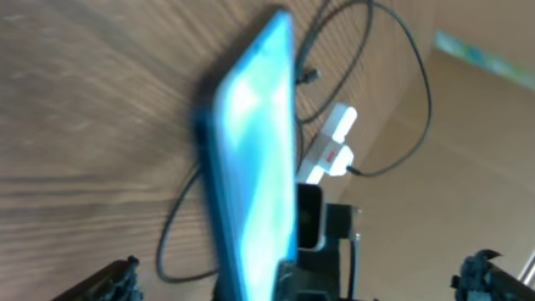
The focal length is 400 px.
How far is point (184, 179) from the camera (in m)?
0.37
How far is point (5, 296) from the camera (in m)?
0.26
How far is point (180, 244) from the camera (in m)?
0.43
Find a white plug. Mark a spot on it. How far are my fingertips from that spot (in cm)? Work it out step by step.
Where the fingertips would meet: at (284, 282), depth ≈ 9.5 cm
White plug: at (329, 154), depth ≈ 60.1 cm
Forward = object depth - fingertip depth = 60.1 - 9.5 = 50.6 cm
Right of the fingertips ≈ 6.3 cm
Down from the fingertips ≈ -1.5 cm
Total distance = √(forward² + right² + down²) = √(50.6² + 6.3² + (-1.5)²) = 51.0 cm
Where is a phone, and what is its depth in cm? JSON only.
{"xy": [245, 106], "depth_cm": 9.8}
